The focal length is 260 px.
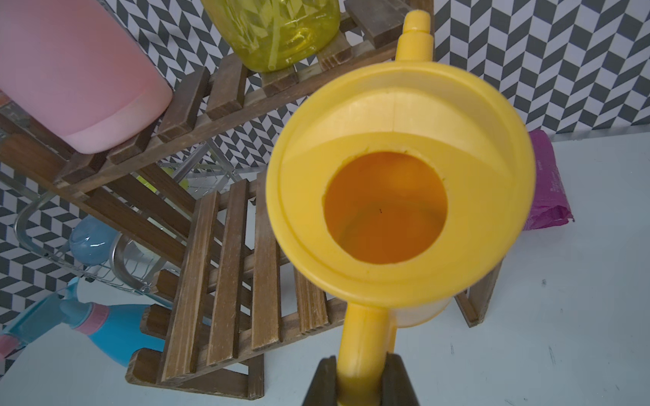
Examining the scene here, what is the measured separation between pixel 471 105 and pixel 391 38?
115mm

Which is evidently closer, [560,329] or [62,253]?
[560,329]

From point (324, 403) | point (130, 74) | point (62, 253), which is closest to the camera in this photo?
point (324, 403)

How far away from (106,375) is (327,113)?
0.540 m

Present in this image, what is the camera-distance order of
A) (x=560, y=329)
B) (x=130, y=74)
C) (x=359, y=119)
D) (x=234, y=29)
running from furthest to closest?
(x=560, y=329), (x=130, y=74), (x=234, y=29), (x=359, y=119)

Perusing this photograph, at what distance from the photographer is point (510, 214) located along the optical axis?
73 millimetres

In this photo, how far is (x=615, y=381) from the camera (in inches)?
8.72

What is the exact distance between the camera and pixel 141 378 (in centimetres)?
20.4

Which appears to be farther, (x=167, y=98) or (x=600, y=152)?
(x=600, y=152)

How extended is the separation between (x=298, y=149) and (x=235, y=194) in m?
0.247

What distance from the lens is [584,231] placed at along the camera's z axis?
312 millimetres

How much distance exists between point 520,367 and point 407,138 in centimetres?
29.8

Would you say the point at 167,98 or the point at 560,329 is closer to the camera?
the point at 167,98

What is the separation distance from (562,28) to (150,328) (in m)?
0.555

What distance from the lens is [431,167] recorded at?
0.085 metres

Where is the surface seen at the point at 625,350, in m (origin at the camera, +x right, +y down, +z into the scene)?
(0.299, 0.137, 0.232)

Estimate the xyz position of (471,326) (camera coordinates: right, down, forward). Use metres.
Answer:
(0.167, 0.132, 0.278)

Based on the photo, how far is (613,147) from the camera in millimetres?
374

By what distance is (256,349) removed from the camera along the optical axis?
7.93 inches

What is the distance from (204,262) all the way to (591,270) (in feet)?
1.447

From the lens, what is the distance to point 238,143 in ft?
1.896

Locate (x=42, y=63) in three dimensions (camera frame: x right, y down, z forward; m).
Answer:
(-0.165, -0.075, 0.162)

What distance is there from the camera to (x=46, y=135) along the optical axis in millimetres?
209
